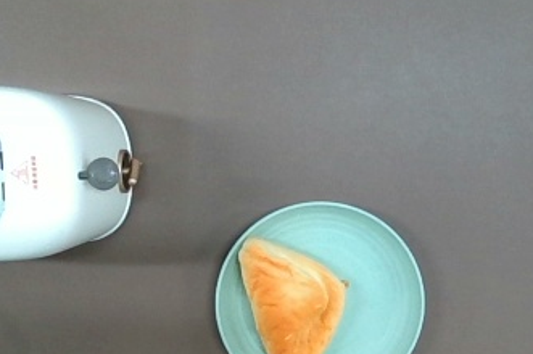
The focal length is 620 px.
From the camera's view, which side of the toaster button at (103,171) should you push, right or left, to slide it away from the triangular pastry? right
If the pale green plate at (384,321) gets towed away from the middle of the image, which side goes last, left or right? left
Which direction, right or left, in the image should the triangular pastry be carried to place it onto the cream-white toaster? left
Compared with the right side of the image, does the left side show less or more of the cream-white toaster? more
